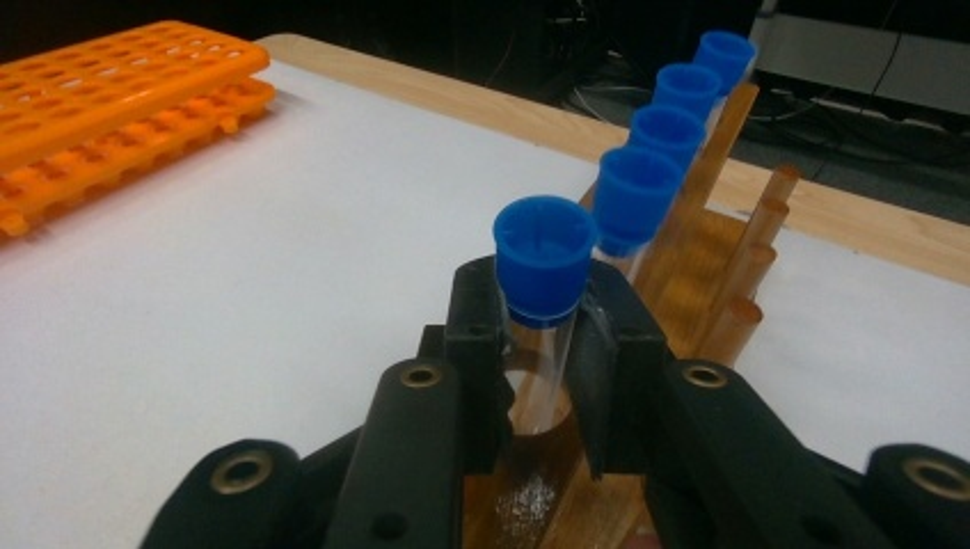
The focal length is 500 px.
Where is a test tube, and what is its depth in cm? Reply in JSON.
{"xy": [543, 229], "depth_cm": 8.0}
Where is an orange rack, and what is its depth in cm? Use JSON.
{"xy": [115, 101], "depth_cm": 29.3}
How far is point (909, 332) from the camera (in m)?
0.228
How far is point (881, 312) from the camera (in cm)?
23.7
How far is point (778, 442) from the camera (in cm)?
5.6
